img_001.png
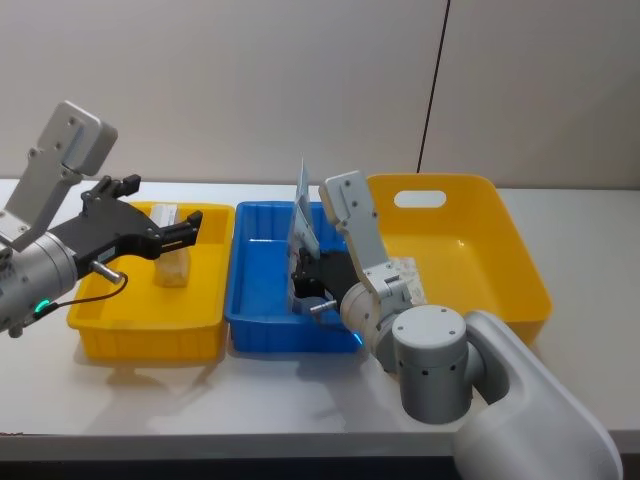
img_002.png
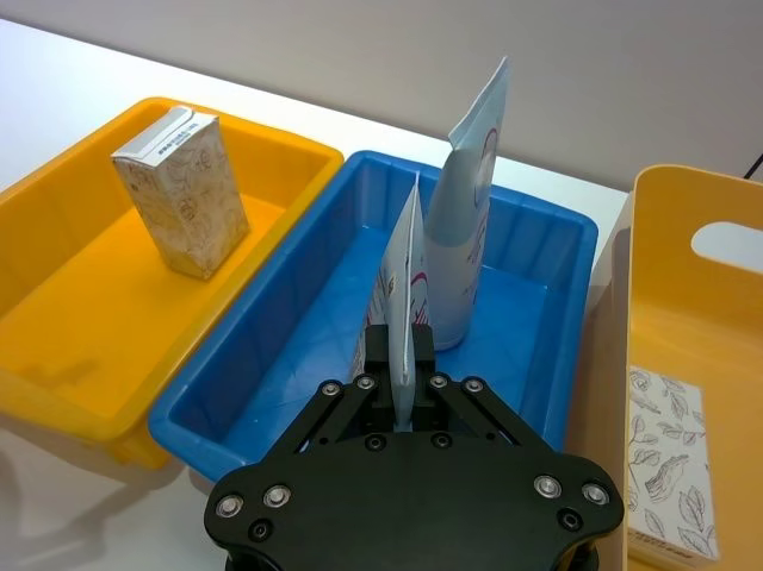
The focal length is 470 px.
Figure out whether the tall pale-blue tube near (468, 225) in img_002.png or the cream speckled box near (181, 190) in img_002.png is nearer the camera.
the tall pale-blue tube

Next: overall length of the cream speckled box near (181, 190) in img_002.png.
10.6 cm

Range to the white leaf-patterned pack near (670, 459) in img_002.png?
24.5 cm

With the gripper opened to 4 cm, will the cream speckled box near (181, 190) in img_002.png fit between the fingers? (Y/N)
N

